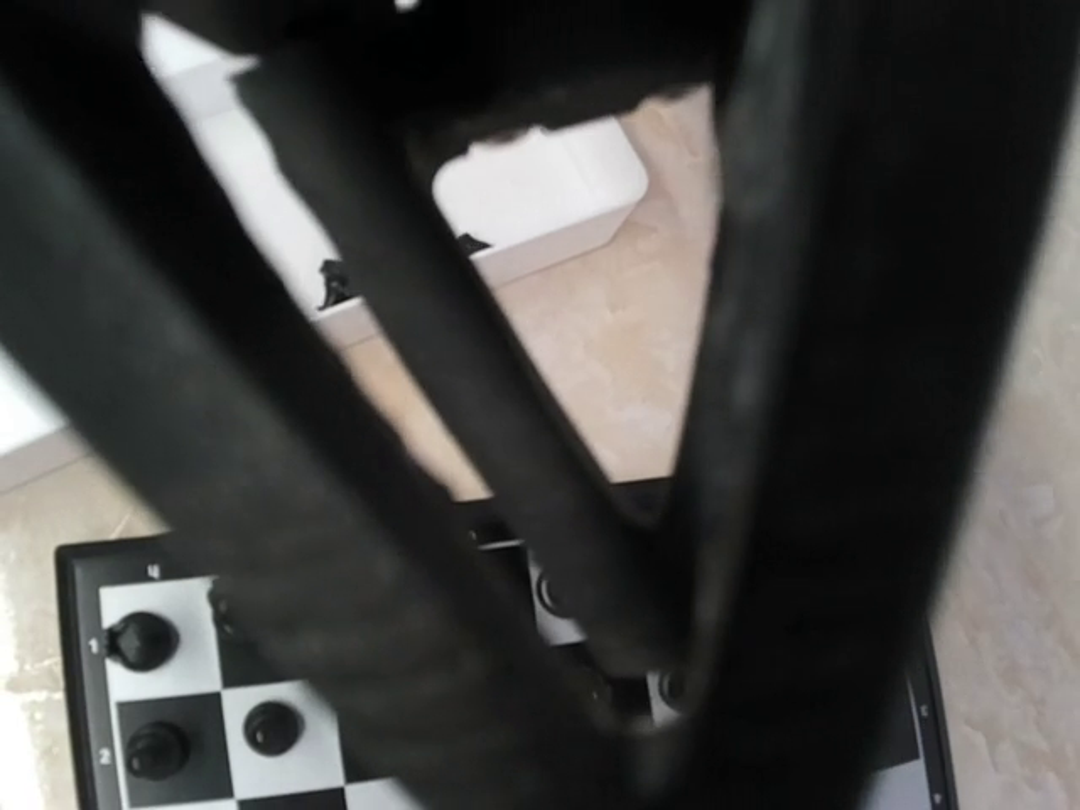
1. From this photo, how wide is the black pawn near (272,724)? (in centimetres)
1.6 centimeters
